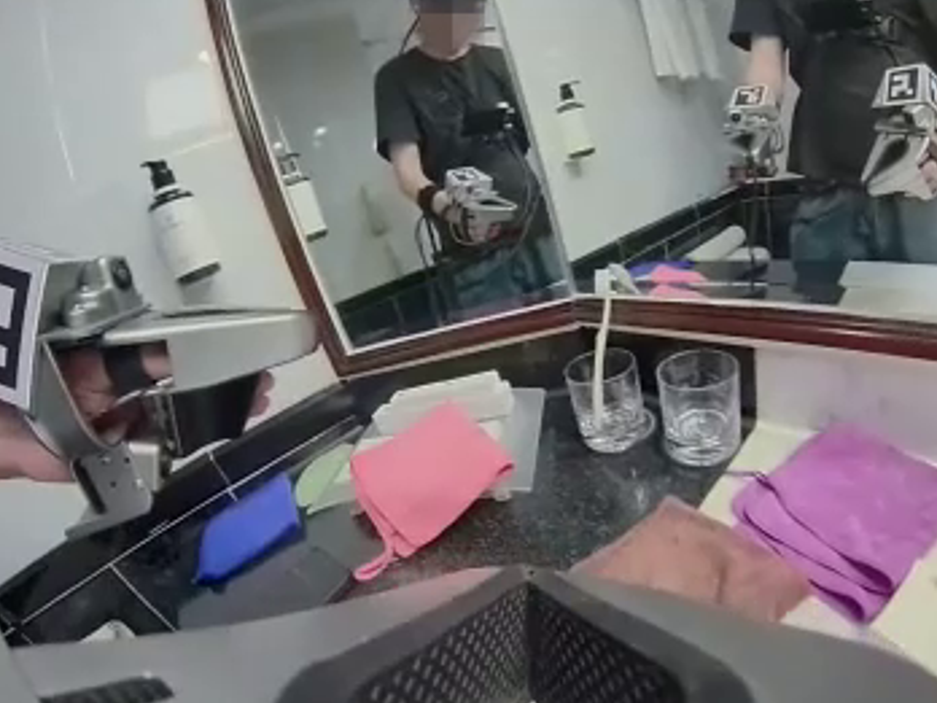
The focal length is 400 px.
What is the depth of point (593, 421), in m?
0.43
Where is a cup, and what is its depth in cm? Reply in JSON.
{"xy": [717, 421], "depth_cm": 35.6}
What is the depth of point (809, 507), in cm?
27.6
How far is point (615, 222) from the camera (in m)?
1.01
